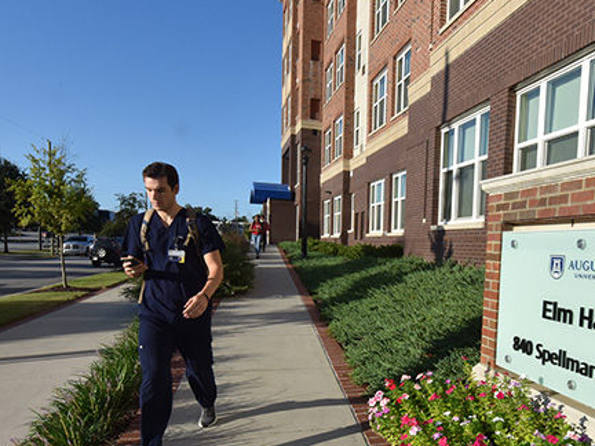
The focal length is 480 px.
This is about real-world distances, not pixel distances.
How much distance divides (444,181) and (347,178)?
36.1 ft

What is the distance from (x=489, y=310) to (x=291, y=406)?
72.6 inches

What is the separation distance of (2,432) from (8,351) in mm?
2888

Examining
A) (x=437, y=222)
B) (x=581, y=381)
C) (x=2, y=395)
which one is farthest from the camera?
(x=437, y=222)

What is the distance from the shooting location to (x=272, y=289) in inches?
436

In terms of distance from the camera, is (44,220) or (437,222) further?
(44,220)

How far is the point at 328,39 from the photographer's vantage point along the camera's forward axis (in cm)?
2438

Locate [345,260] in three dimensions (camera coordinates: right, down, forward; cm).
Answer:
(135, 109, 1319)

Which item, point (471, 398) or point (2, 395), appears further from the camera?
point (2, 395)

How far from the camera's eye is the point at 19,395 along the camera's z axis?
452 centimetres

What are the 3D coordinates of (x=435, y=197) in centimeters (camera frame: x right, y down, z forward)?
(284, -50, 962)

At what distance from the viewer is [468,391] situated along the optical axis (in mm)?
3275

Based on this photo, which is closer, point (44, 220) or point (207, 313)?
point (207, 313)

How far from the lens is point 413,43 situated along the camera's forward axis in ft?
37.4

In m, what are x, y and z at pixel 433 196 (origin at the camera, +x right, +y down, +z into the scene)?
(2.79, -0.53, 9.66)

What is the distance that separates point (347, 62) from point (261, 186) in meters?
15.4

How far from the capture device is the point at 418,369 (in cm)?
402

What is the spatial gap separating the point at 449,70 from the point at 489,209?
640 cm

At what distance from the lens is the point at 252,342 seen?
20.5 ft

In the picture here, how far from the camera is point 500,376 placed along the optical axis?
324 cm

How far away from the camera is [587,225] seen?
267cm

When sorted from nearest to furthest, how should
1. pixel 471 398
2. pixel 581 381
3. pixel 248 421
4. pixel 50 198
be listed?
pixel 581 381
pixel 471 398
pixel 248 421
pixel 50 198

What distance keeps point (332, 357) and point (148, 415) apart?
3.01 meters
